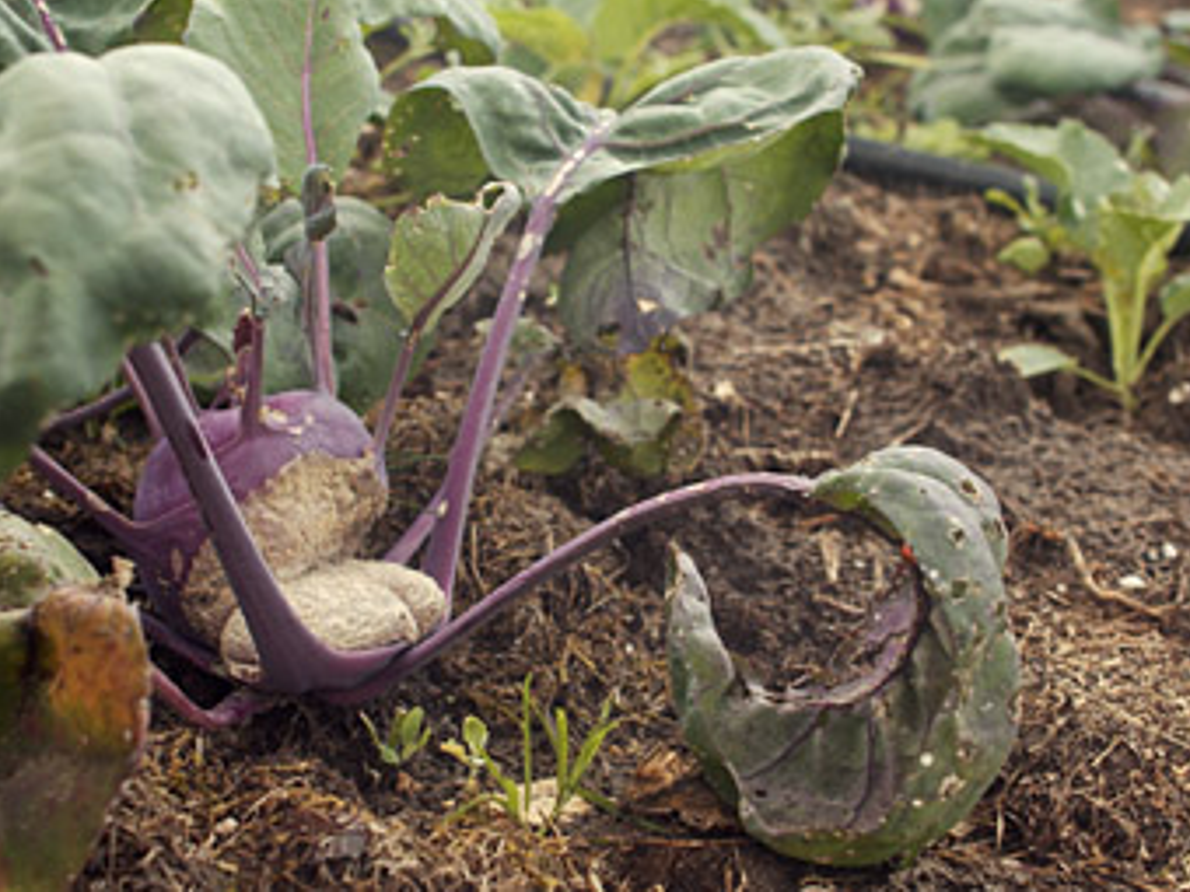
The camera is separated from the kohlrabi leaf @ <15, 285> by 403 mm.
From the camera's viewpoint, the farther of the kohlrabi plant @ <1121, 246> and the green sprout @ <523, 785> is the kohlrabi plant.
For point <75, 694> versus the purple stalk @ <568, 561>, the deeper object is the purple stalk @ <568, 561>.
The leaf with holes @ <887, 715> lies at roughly 542 mm from the camera.
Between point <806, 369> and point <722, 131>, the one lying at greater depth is point <806, 369>.
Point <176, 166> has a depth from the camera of 424 mm.
